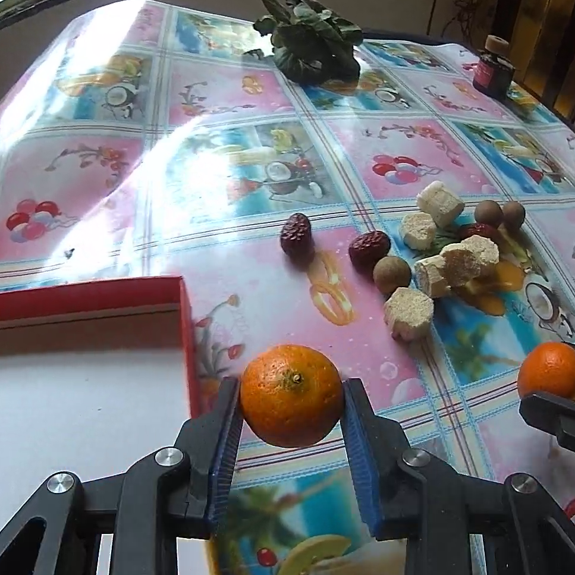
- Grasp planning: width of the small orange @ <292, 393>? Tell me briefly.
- About 3.2 centimeters, judging by the image.
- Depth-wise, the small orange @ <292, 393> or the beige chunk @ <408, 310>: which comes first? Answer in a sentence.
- That's the small orange.
